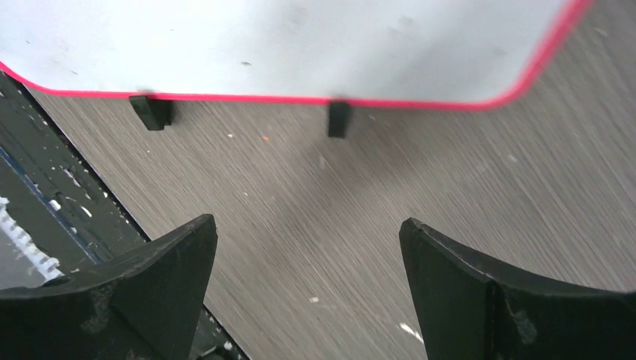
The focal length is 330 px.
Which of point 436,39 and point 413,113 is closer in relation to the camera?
point 436,39

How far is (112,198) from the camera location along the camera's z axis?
29.7 centimetres

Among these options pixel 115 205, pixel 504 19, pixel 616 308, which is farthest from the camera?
pixel 115 205

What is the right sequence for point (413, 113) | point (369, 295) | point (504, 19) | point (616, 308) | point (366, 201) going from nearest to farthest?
point (616, 308) → point (504, 19) → point (413, 113) → point (366, 201) → point (369, 295)

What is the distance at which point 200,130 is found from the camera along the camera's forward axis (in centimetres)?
26.5

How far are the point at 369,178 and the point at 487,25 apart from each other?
0.128m

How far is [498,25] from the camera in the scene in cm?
15.2

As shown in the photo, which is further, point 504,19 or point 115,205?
point 115,205

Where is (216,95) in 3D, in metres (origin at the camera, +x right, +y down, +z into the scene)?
(-0.069, -0.062, 0.228)

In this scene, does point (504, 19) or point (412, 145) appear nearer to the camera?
point (504, 19)

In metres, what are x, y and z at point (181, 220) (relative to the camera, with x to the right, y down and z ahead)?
(-0.118, 0.032, 0.290)

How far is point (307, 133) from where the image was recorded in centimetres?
25.1

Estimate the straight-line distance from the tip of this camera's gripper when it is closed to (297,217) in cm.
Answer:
12.2

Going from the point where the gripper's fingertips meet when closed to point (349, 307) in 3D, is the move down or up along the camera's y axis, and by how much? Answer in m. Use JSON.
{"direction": "down", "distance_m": 0.091}

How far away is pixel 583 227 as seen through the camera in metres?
0.234

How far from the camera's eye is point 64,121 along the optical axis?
0.284m

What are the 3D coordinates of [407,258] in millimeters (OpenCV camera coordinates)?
(40, 32, 138)

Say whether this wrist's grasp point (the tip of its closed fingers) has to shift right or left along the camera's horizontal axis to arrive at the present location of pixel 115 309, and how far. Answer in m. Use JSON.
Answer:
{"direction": "left", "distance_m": 0.042}

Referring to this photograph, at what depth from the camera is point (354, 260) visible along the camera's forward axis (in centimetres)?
27.2

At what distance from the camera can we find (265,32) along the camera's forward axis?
0.174m

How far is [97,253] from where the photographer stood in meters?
0.314

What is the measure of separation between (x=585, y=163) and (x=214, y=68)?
259 mm

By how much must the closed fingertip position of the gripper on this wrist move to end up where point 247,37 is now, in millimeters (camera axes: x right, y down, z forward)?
(-34, -99, 30)

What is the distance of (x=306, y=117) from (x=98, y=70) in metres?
0.147

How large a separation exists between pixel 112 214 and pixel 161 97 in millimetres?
134

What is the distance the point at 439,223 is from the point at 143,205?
25.5 cm

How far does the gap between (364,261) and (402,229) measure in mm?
131
